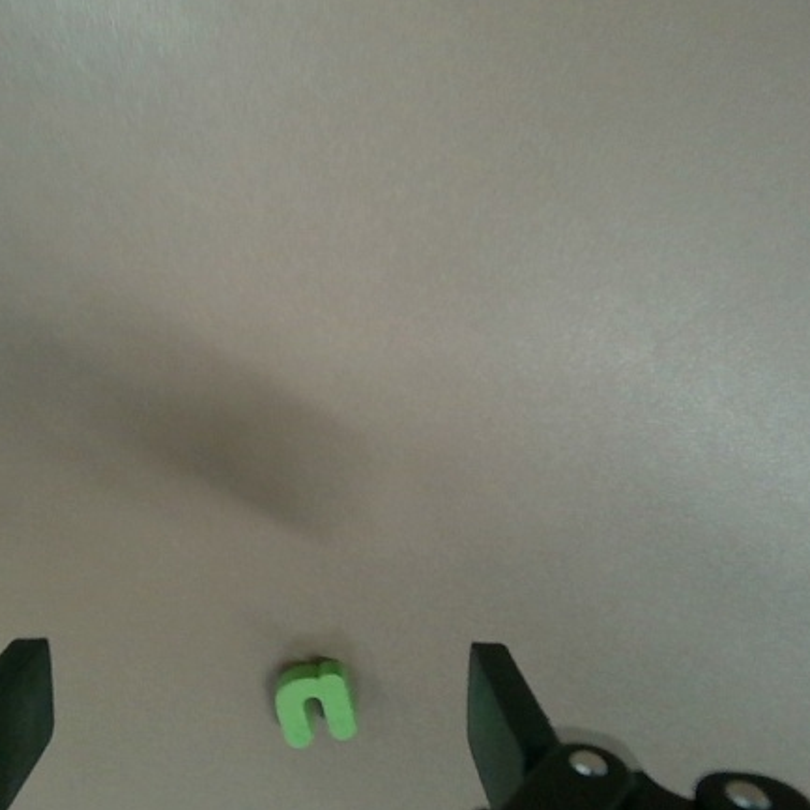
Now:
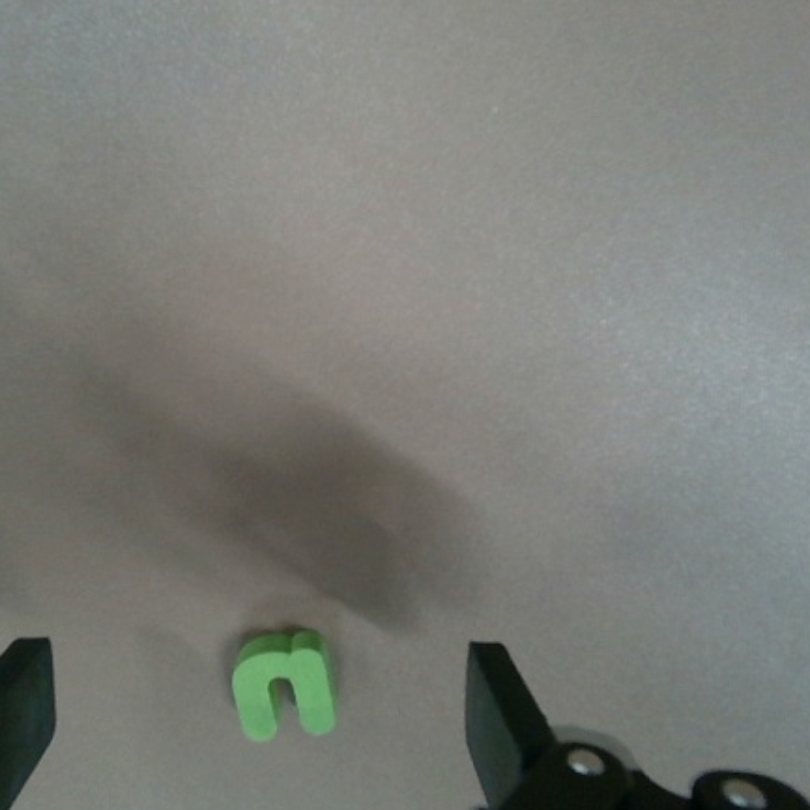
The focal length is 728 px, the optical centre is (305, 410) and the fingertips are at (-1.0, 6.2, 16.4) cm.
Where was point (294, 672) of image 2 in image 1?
[323, 692]
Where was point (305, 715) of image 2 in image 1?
[333, 725]
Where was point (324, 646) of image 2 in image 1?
[343, 670]
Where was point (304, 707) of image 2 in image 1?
[331, 719]
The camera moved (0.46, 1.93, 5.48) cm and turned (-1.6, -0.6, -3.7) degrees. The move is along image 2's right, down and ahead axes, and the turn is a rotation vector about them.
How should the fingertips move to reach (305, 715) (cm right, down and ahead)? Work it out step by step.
Same point in image 1: (333, 725)
Lens distortion: small, but the parallax is too slight for a reliable depth
Depth by eye ≈ 17.3 cm
Right of the camera = (x - centre x) × depth / focal length = (305 - 305) × 17.3 / 728 = 0.0 cm
Down from the camera = (y - centre y) × depth / focal length = (715 - 410) × 17.3 / 728 = 7.2 cm
Offset = (right, down, depth) - fingertips = (0.0, 7.2, 17.3) - (-1.0, 6.2, 16.4) = (1.0, 1.0, 0.9) cm
Would closing now pinch that exact spot? maybe
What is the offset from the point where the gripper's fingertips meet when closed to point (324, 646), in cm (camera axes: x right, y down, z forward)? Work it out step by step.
Same point in image 1: (343, 670)
Lens distortion: small, but the parallax is too slight for a reliable depth
Depth by eye ≈ 17.4 cm
Right of the camera = (x - centre x) × depth / focal length = (324 - 305) × 17.4 / 728 = 0.5 cm
Down from the camera = (y - centre y) × depth / focal length = (646 - 410) × 17.4 / 728 = 5.6 cm
Offset = (right, down, depth) - fingertips = (0.5, 5.6, 17.4) - (-1.0, 6.2, 16.4) = (1.5, -0.6, 1.0) cm
Would closing now pinch that exact spot? maybe
